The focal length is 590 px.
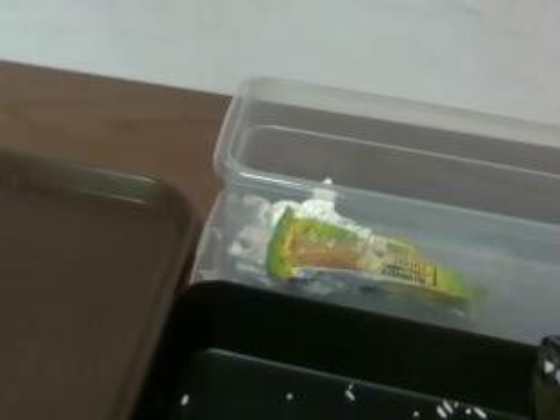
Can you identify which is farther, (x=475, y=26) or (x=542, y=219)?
(x=475, y=26)

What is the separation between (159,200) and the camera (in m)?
0.416

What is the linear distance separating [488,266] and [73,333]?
223mm

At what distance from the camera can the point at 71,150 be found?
468 millimetres

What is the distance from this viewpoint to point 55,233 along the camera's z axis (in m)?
0.373

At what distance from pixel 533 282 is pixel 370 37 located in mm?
320

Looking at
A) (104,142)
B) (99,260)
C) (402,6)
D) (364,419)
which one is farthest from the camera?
(402,6)

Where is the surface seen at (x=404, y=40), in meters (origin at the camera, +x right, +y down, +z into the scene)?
(0.119, -0.164, 0.575)

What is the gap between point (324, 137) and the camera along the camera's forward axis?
389 millimetres

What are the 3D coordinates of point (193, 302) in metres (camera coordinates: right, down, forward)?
(-0.045, 0.047, 0.304)

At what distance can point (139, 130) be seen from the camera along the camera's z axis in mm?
514

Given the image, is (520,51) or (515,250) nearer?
(515,250)

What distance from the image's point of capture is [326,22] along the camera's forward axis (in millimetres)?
567

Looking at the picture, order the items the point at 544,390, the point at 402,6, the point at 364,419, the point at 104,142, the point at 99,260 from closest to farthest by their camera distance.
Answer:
the point at 544,390 → the point at 364,419 → the point at 99,260 → the point at 104,142 → the point at 402,6

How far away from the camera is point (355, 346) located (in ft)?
1.032

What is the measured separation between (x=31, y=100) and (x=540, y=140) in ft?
1.391

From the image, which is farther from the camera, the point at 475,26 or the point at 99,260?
the point at 475,26

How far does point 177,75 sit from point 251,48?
8.3 cm

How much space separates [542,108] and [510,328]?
0.353 m

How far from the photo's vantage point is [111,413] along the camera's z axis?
0.273 meters

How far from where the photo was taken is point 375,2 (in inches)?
21.89

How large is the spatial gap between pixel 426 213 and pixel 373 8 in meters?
0.321

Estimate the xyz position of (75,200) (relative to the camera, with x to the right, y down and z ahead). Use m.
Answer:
(-0.145, -0.006, 0.405)
